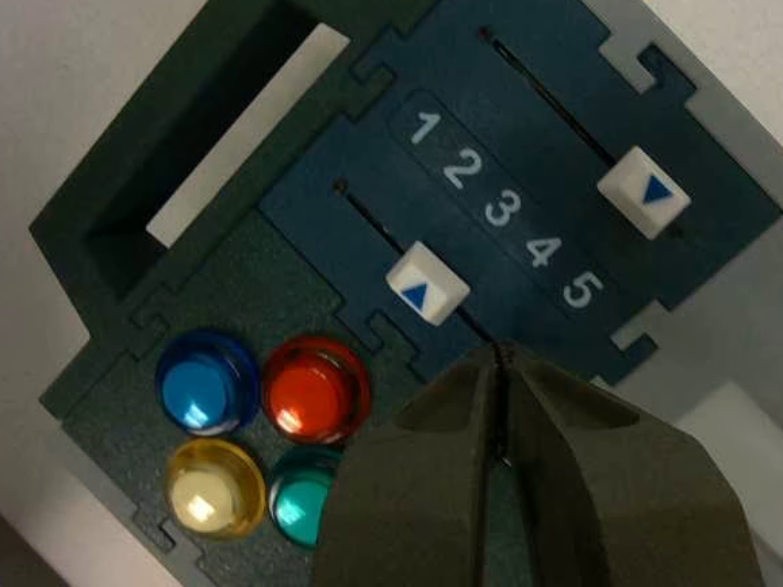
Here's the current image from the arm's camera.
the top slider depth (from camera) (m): 0.132
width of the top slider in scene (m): 0.019
